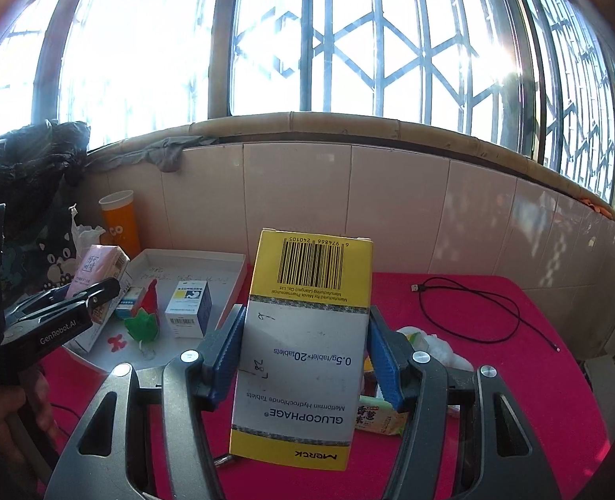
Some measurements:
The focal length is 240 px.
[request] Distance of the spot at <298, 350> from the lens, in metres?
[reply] 0.103
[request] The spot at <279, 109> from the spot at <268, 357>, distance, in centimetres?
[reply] 59.6
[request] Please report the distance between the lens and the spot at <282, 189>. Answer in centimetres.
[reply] 44.5
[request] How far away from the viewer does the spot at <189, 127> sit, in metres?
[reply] 0.426
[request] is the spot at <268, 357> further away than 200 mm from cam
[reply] No.
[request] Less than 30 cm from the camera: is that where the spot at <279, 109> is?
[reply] No.
